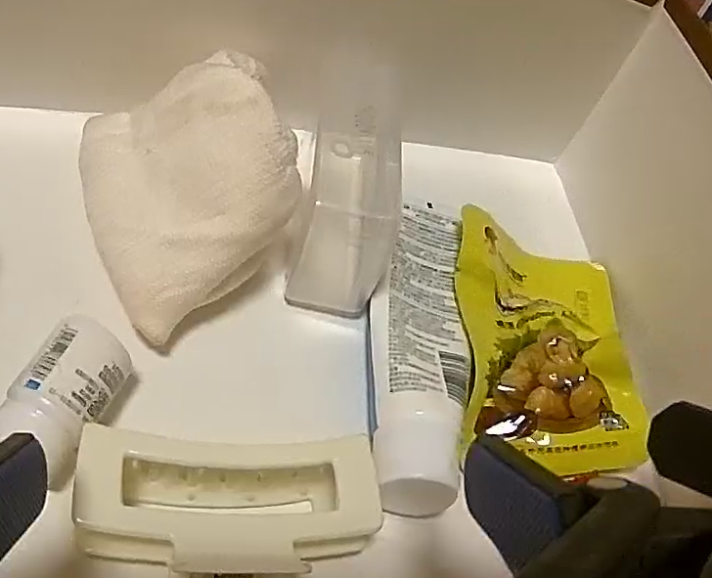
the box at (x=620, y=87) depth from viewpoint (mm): 311
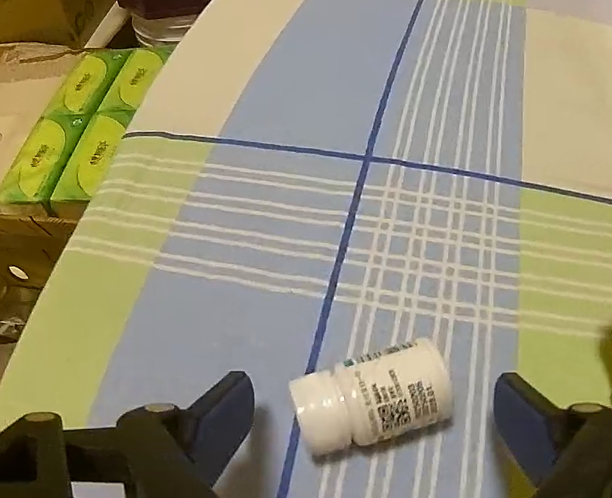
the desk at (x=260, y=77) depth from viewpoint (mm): 293
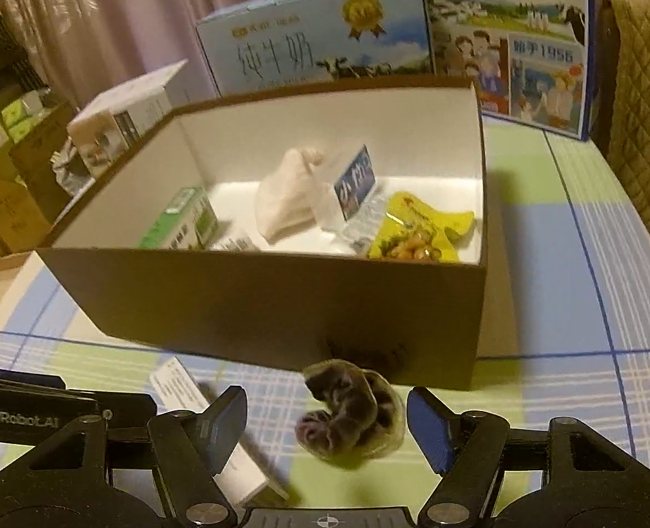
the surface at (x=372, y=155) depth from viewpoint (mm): 425
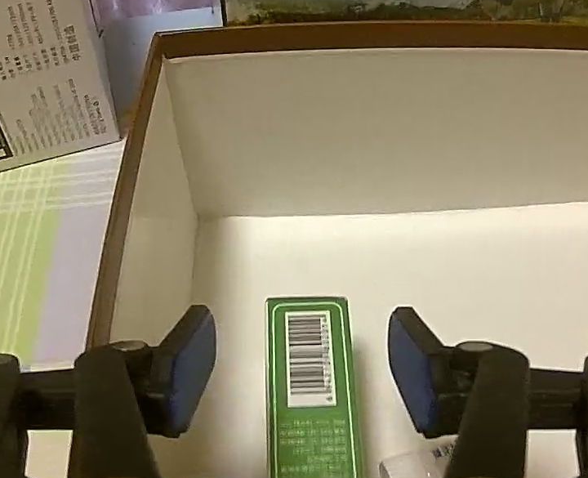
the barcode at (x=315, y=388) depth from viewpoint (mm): 203
